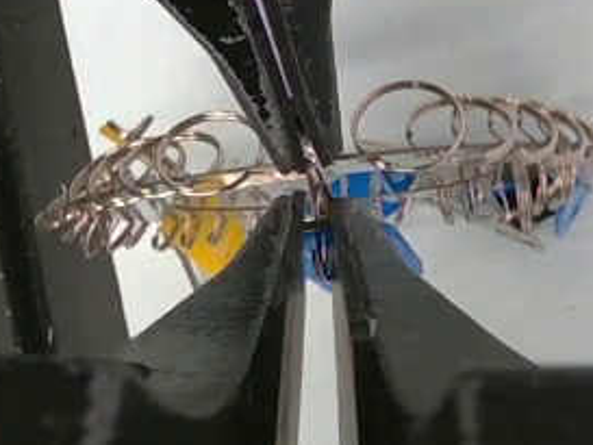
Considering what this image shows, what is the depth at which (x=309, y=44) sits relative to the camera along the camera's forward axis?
0.433ft

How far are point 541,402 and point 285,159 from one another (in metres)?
0.12

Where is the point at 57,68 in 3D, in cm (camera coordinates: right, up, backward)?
(-9.9, 6.4, -34.9)

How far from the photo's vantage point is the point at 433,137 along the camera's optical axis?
325 millimetres

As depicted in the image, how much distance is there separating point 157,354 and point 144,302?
0.26 meters

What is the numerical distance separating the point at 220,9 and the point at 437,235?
0.713ft

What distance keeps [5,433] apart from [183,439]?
13 mm

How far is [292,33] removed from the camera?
0.13m

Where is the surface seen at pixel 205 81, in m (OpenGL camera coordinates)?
(-0.036, 0.057, -0.337)

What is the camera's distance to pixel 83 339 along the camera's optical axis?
1.131 ft

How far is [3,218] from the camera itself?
1.130ft

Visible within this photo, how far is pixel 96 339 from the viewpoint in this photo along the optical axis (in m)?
0.34

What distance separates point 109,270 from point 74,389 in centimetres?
31.4

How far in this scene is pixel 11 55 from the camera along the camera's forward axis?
1.156 ft

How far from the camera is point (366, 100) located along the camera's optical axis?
32.4 centimetres

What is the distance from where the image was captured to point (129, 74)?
340 mm

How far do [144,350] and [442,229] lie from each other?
0.824ft

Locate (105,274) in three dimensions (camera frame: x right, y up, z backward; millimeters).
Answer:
(-75, -20, -343)
